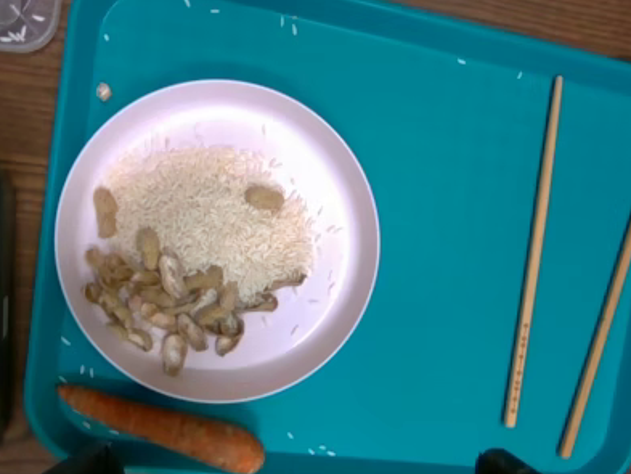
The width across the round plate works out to 0.187 m.
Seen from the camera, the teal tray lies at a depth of 0.335 m.
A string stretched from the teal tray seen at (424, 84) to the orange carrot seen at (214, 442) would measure 0.258 m.
